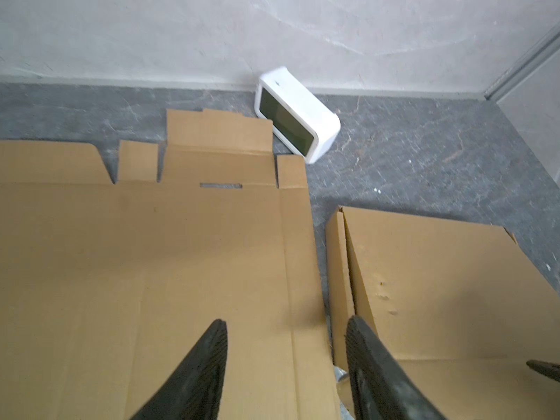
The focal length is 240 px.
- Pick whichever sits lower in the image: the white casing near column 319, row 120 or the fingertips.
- the fingertips
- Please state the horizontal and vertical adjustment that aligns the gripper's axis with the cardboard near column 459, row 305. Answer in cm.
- right by 18.4 cm, down by 11.9 cm
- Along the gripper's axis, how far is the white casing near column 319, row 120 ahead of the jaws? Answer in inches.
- 10.9 in
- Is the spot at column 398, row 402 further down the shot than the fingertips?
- yes
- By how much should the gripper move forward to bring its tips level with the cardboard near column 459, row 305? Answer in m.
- 0.112 m
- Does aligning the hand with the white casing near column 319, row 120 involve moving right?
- yes
